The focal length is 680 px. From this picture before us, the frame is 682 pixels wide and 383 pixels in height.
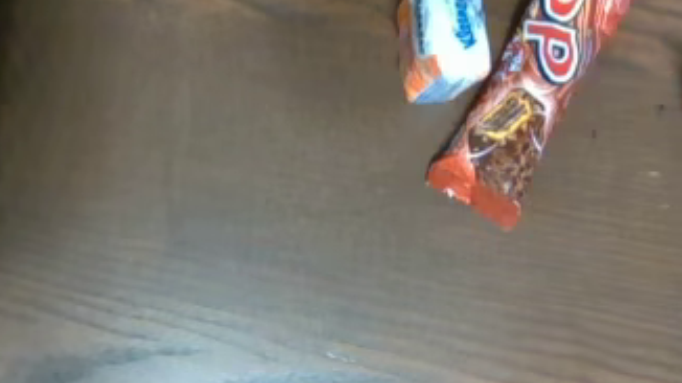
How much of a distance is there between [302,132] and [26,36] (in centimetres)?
16.0

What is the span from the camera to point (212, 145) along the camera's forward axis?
14.24 inches

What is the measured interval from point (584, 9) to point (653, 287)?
149 mm

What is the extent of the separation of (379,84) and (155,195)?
0.439 feet

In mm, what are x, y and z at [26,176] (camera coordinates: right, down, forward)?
(-171, -8, 354)

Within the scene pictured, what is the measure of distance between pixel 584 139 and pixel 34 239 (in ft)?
0.982

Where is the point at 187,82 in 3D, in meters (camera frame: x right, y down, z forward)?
(-0.084, -0.059, 0.362)

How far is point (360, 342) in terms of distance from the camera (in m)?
0.362

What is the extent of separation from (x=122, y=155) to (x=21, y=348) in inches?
4.65

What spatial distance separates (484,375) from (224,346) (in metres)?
0.138

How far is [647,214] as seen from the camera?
375mm

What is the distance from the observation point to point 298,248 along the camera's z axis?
1.188ft

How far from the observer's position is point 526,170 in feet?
1.148

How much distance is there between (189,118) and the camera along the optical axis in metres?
0.361

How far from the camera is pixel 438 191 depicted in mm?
369

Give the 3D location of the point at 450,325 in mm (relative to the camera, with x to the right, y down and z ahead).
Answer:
(57, 71, 366)

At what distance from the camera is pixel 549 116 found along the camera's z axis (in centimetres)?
35.0

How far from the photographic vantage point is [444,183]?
0.357 m
